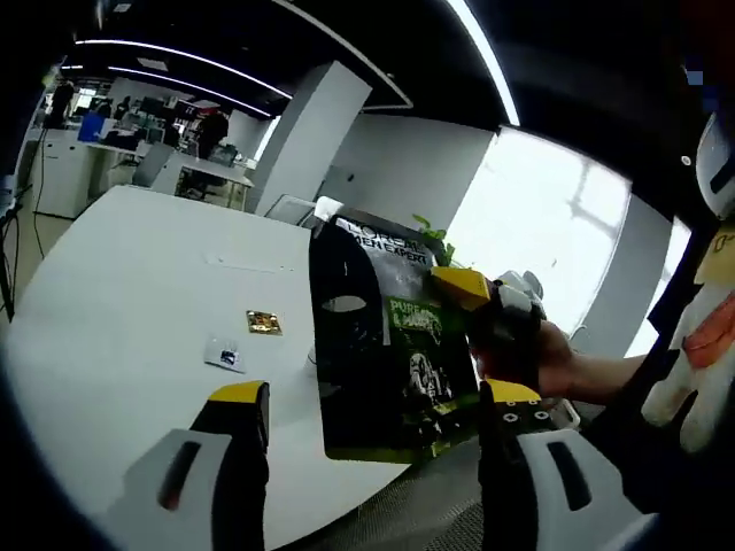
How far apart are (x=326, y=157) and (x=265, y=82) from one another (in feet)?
9.913

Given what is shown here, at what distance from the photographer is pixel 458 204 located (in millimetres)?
2569

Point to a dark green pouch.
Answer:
(396, 346)

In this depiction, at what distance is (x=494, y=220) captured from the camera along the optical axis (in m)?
2.335

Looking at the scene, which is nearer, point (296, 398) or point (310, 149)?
point (296, 398)

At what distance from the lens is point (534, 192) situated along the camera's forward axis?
206.6cm

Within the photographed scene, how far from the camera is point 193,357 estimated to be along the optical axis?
0.857ft

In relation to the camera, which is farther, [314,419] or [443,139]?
[443,139]

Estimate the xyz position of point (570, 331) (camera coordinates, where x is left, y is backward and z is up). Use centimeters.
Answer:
(-190.4, -173.4, -54.5)

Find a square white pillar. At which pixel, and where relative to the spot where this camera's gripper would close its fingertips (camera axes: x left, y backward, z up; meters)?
[308,136], offset (0.787, -2.412, 1.736)

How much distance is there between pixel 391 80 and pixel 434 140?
3.319 feet

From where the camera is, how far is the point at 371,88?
263.0cm

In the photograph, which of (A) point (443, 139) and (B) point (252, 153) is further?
(B) point (252, 153)

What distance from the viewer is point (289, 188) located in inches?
110.25

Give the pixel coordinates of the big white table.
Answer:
[115,299]

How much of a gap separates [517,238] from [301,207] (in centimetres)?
206.7

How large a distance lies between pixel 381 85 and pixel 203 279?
379.4 centimetres

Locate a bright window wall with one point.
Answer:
(551, 229)

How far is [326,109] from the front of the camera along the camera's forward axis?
8.109 ft

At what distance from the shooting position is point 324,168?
116.28 inches

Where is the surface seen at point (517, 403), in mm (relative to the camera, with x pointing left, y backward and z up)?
(-59, -77, -53)
